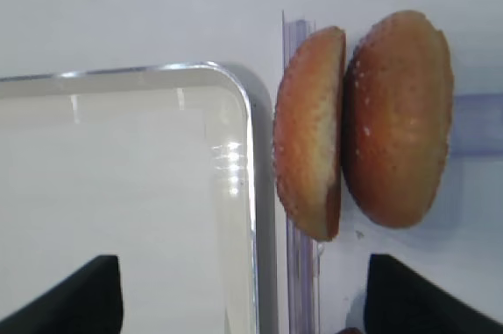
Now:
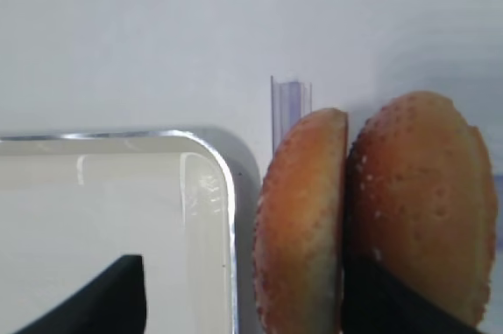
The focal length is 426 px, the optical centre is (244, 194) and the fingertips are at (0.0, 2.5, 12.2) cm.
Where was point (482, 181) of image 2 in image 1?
[443, 65]
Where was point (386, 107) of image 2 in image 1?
[376, 24]
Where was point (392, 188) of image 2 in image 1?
[377, 78]
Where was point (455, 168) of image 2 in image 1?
[424, 57]
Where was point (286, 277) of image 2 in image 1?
[299, 140]
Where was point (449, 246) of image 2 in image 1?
[418, 114]
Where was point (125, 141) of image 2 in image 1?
[140, 75]
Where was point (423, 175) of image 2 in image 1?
[401, 64]
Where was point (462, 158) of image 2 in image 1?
[429, 50]
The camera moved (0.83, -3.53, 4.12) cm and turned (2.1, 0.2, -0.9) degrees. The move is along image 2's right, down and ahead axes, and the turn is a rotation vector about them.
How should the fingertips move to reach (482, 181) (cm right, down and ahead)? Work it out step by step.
Same point in image 1: (443, 65)
Lens distortion: small
Without the rotation = (443, 65) rotated by (-2.1, -0.2, 0.9) degrees = (441, 85)
Disparity in y = 85 - 181 = -96 px
Pixels from centre = 85 - 194 = -109 px
Depth = (focal length * move down - pixels from centre * move ahead) / disparity = (426 * (-3.53) - (-109) * 4.12) / (-96) = (-1503.78 - (-449.08)) / (-96) = -1054.7 / (-96) = 11.0 cm
Right of the camera = (x - centre x) * depth / focal length = (482 - 244) * 11.0 / 426 = 6.1 cm
Down from the camera = (y - centre y) * depth / focal length = (181 - 194) * 11.0 / 426 = -0.3 cm
From the fingertips = (right, down, depth) - fingertips = (6.1, -0.3, 11.0) - (0.0, 2.5, 12.2) = (6.1, -2.8, -1.2) cm
Would closing now pinch that exact spot? no
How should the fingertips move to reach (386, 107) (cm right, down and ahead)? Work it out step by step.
Same point in image 1: (376, 24)
Lens distortion: small
Without the rotation = (376, 24) rotated by (-2.1, -0.2, 0.9) degrees = (375, 44)
Disparity in y = 44 - 107 = -63 px
Pixels from centre = 44 - 194 = -150 px
Depth = (focal length * move down - pixels from centre * move ahead) / disparity = (426 * (-3.53) - (-150) * 4.12) / (-63) = (-1503.78 - (-618)) / (-63) = -885.78 / (-63) = 14.1 cm
Right of the camera = (x - centre x) * depth / focal length = (386 - 244) * 14.1 / 426 = 4.7 cm
Down from the camera = (y - centre y) * depth / focal length = (107 - 194) * 14.1 / 426 = -2.9 cm
From the fingertips = (right, down, depth) - fingertips = (4.7, -2.9, 14.1) - (0.0, 2.5, 12.2) = (4.7, -5.4, 1.9) cm
Would closing now pinch that exact spot? no
